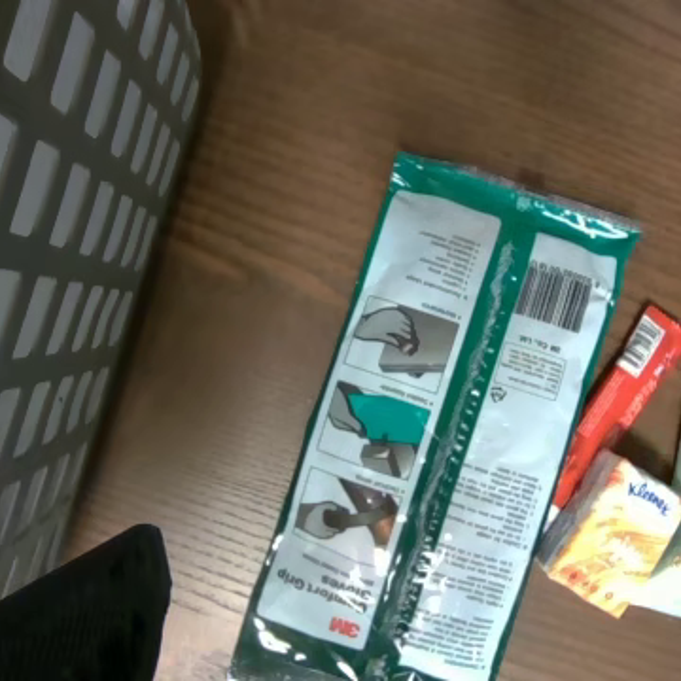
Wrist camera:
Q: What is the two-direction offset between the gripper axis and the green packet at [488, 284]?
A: 32 millimeters to the right, 45 millimeters down
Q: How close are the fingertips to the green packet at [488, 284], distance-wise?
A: Roughly 241 millimeters
